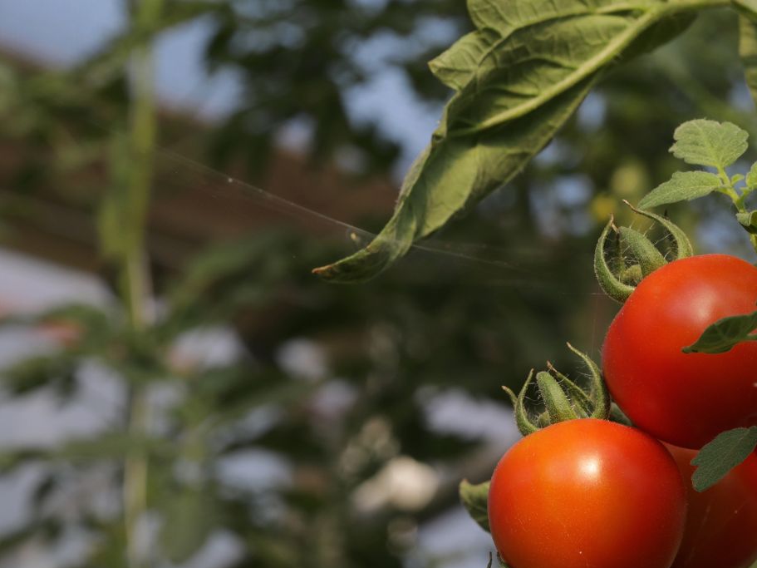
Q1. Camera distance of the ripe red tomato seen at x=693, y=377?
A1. 62.8 centimeters

